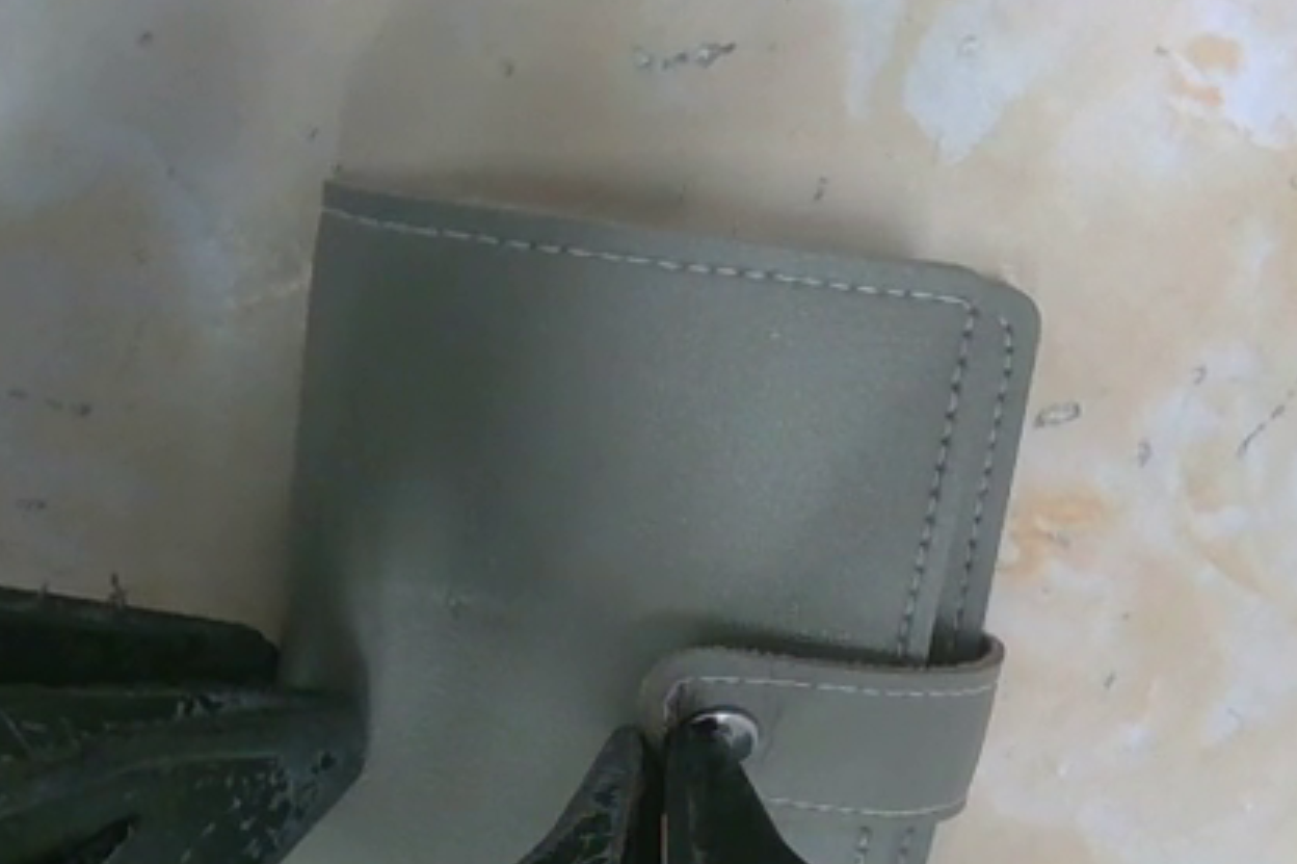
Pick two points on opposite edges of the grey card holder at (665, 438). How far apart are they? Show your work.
True size ~ 8.2 cm
Edges: (292, 590), (995, 672)
Apparent size = sqrt((995 - 292)**2 + (672 - 590)**2) = 708 px
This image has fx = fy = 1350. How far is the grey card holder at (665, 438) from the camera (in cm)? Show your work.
Distance from the camera = focal length * true size / apparent size = 1350 * 8.2 / 708 = 15.6 cm
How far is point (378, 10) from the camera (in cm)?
14.1
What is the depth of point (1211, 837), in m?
0.19
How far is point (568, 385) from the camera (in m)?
0.14
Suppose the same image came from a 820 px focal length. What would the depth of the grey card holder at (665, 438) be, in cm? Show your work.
Distance from the camera = focal length * true size / apparent size = 820 * 8.2 / 708 = 9.5 cm
